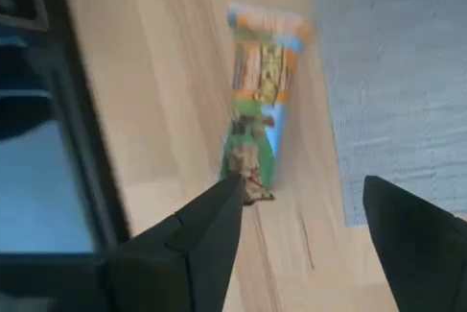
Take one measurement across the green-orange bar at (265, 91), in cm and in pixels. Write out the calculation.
Actual span ≈ 10.8 cm
Endpoints: (260, 199), (270, 9)
Span in the image = sqrt((270 - 260)^2 + (199 - 9)^2) = 190 px
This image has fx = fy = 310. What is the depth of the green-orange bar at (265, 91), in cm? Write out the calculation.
Depth = focal length * actual span / span in the image = 310 * 10.8 / 190 = 17.6 cm
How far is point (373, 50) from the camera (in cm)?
17.0
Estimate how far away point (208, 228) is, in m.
0.07
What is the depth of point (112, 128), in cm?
20.2
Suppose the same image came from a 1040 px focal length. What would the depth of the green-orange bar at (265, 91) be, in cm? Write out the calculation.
Depth = focal length * actual span / span in the image = 1040 * 10.8 / 190 = 59.1 cm
